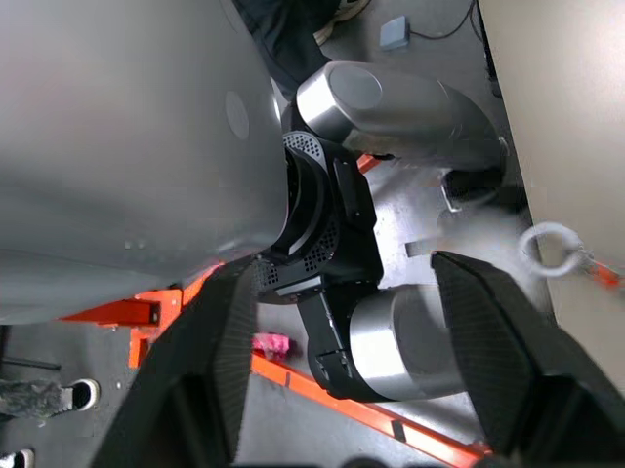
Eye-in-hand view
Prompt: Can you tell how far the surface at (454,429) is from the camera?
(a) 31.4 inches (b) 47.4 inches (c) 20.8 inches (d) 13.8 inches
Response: (a)

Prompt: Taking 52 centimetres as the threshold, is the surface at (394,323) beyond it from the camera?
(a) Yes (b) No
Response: (b)

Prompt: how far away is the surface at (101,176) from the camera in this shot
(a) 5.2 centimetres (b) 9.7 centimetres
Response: (b)

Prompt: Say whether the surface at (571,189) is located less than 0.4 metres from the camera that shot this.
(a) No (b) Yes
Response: (b)

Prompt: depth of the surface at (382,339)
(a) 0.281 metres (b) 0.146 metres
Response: (a)

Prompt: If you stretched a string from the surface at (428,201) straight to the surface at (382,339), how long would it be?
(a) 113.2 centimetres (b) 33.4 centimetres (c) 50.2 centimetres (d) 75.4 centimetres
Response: (d)

